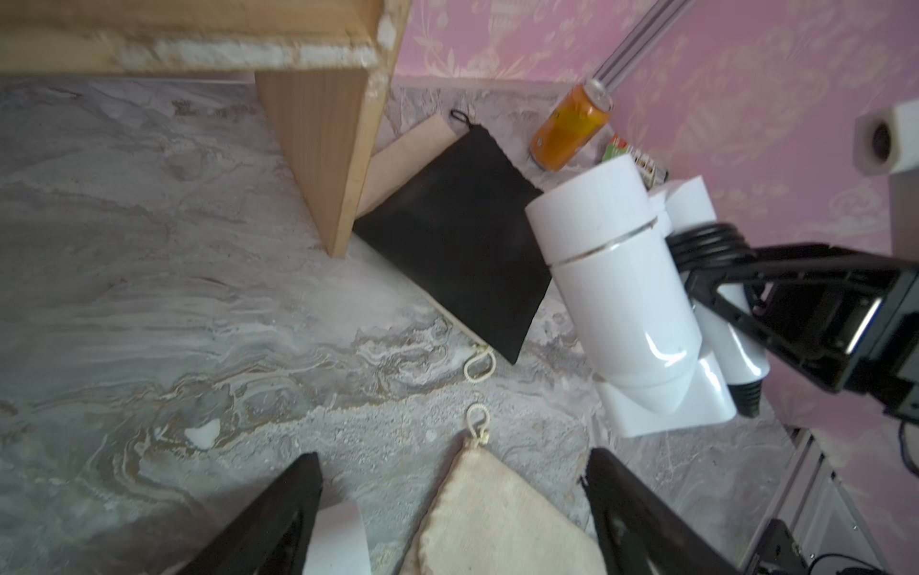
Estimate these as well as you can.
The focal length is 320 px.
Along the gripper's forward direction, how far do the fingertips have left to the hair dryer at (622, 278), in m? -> ~0.10 metres
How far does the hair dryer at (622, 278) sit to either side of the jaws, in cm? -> Right: 9 centimetres
